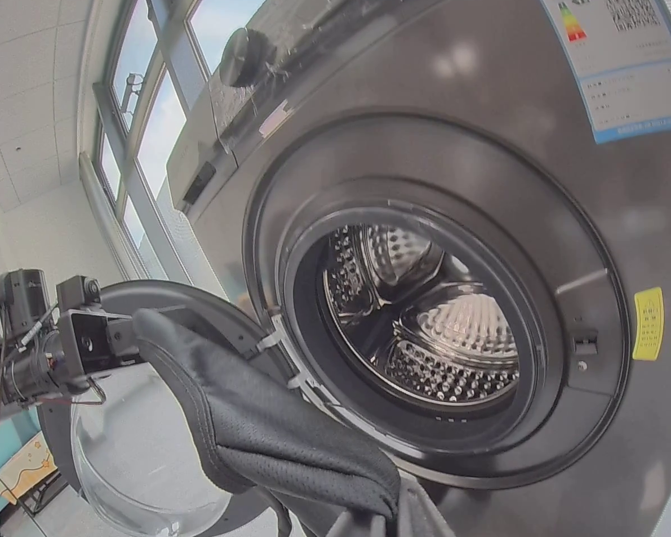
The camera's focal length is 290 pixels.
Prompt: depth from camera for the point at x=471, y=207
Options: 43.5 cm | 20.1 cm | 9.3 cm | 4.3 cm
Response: 20.1 cm

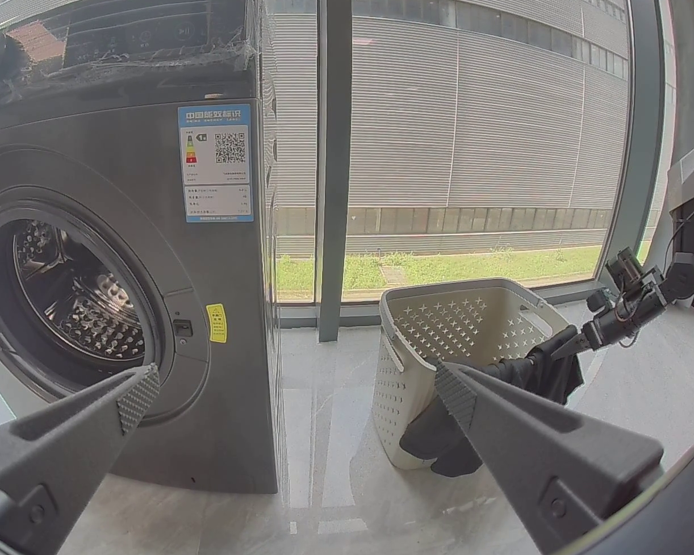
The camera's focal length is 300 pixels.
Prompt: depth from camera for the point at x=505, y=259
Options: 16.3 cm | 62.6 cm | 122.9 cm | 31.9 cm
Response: 122.9 cm

